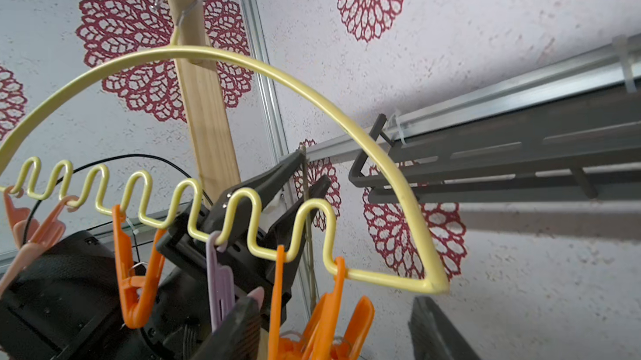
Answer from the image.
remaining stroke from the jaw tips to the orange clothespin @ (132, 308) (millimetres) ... 63
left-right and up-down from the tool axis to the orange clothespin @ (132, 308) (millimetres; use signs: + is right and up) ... -132, -84
